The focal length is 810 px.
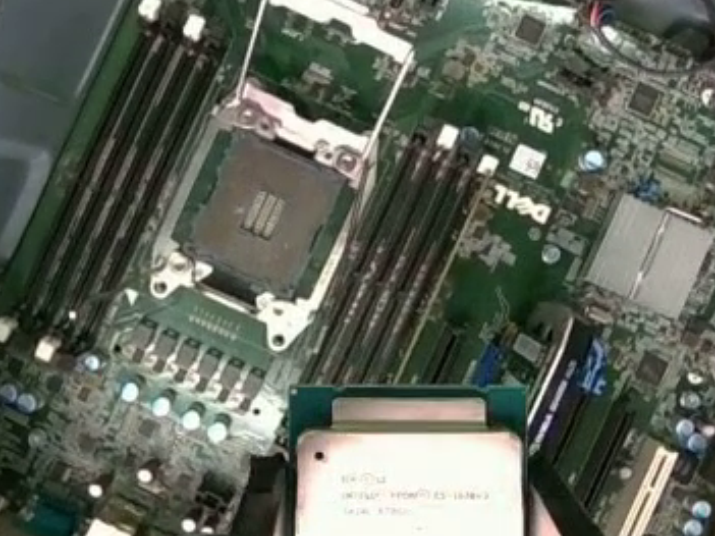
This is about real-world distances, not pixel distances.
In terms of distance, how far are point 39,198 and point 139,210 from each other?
0.045 m

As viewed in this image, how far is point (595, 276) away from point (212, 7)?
20.2 cm

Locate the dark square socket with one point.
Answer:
(259, 210)

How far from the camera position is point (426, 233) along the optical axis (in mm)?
346

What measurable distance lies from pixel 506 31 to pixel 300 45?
0.090 metres

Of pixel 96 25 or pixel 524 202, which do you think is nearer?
pixel 96 25

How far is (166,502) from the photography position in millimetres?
356

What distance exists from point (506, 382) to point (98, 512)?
17.8cm

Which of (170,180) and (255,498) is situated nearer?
(255,498)

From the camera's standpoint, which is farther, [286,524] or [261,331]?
[261,331]

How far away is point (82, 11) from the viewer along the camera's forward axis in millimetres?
303

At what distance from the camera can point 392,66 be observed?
0.345 meters

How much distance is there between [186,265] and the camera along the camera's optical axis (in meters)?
0.347

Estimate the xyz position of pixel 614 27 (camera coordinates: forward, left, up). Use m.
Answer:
(0.346, -0.113, 0.105)

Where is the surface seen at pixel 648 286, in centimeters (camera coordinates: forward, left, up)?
(34.6, -12.5, -0.8)

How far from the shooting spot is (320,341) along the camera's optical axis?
35.2 centimetres

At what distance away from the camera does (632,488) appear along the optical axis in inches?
13.78

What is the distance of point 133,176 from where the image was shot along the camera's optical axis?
13.51 inches

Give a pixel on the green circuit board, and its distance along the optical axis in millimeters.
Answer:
[608, 123], 349 millimeters

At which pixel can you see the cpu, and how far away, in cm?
(410, 528), 14.8 cm
